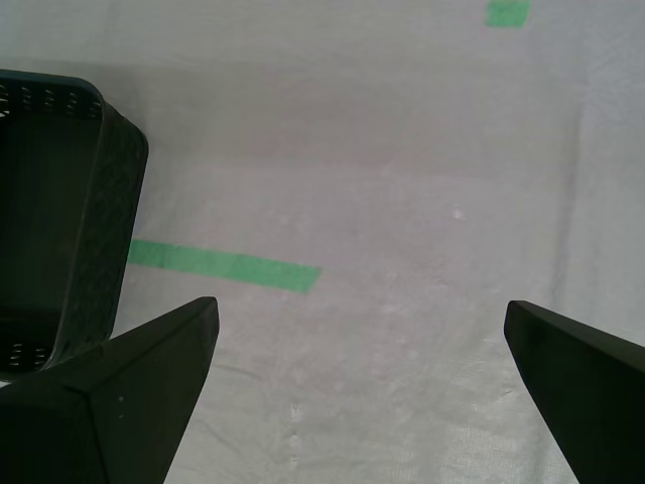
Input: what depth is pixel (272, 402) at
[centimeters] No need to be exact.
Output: 27 centimeters.
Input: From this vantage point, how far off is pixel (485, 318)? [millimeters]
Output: 262 millimeters.
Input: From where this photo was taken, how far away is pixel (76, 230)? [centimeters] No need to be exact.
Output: 30 centimeters.
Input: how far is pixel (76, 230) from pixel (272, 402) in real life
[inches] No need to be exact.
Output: 8 inches.
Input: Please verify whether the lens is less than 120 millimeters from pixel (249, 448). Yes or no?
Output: No.
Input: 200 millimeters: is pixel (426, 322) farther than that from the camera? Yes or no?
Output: Yes.
